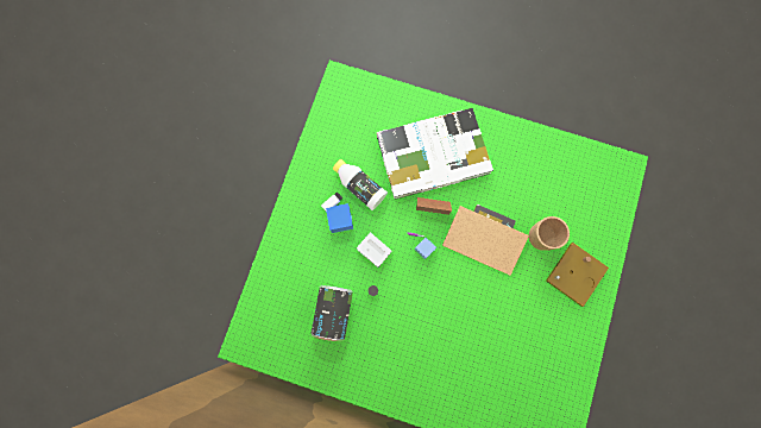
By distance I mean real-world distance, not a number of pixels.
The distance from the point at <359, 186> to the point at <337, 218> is 0.088 meters.
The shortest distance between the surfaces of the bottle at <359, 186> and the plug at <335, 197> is 0.022 meters.
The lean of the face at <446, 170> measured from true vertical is 90°.
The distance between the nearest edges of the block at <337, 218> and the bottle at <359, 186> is 0.028 meters.
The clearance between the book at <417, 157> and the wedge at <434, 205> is 0.009 meters.
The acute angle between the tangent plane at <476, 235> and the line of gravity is 75°.
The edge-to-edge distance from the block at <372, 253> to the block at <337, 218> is 0.038 meters.
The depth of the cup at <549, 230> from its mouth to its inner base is 0.064 meters.
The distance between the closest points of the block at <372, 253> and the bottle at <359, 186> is 0.052 meters.
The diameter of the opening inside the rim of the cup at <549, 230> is 0.064 meters.
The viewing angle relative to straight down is 11°.
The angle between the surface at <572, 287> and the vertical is 90°.
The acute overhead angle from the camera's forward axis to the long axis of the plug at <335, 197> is 48°.
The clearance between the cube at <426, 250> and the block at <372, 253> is 0.052 meters.
